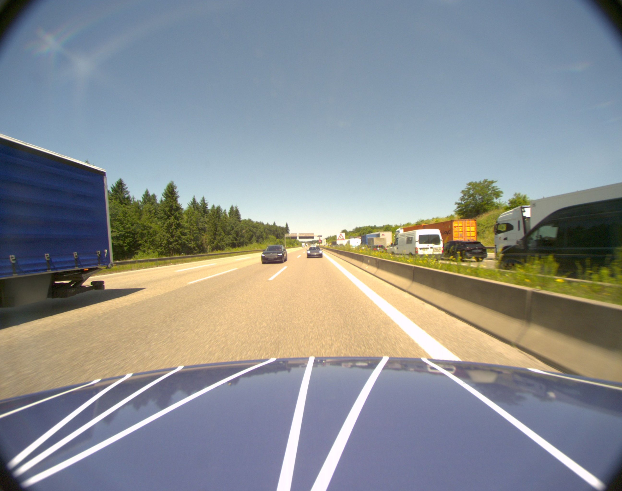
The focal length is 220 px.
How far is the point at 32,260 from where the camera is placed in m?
4.89

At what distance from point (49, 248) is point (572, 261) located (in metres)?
13.1

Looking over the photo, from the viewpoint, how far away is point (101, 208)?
258 inches

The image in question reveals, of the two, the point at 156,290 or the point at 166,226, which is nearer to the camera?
the point at 156,290

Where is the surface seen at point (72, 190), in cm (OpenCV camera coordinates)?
(-633, -153, 577)

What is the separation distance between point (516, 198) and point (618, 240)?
131 feet

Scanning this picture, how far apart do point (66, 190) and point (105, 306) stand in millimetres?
3368

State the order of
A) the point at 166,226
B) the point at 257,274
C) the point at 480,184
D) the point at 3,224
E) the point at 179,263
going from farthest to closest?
1. the point at 166,226
2. the point at 480,184
3. the point at 179,263
4. the point at 257,274
5. the point at 3,224

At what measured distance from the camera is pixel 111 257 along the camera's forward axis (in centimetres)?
678

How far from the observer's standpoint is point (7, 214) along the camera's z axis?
14.8ft

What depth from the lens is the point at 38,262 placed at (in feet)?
16.5

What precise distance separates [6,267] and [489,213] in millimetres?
54790

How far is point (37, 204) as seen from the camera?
16.5ft

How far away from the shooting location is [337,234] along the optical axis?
32.4 metres

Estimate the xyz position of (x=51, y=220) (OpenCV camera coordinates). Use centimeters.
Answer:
(-632, -65, 529)

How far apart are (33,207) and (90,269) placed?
193 cm

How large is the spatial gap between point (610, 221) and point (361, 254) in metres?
11.1

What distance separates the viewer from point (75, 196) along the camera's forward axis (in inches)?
230

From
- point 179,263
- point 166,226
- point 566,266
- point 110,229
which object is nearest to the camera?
point 566,266

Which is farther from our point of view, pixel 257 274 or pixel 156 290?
pixel 257 274

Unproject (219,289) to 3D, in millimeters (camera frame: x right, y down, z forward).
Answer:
(-3699, 1645, 8758)

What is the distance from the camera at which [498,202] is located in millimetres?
44788

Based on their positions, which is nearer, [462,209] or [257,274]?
[257,274]
